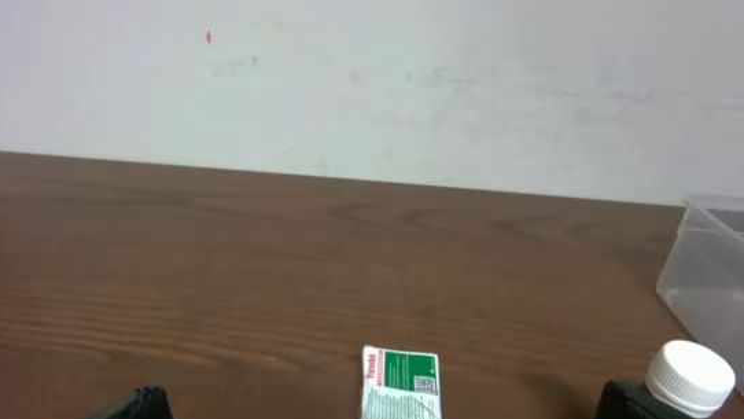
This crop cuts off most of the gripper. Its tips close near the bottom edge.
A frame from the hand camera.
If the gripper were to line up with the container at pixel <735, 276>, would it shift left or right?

The answer is right.

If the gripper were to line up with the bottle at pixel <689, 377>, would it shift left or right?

The answer is right.

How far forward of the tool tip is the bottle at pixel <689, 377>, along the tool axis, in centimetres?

Still 8.0cm.

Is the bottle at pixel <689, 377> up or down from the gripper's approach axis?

Move down.

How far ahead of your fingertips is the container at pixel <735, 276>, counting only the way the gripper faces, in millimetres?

Approx. 230mm.

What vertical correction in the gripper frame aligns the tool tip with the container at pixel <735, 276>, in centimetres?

It's 9.9cm down.

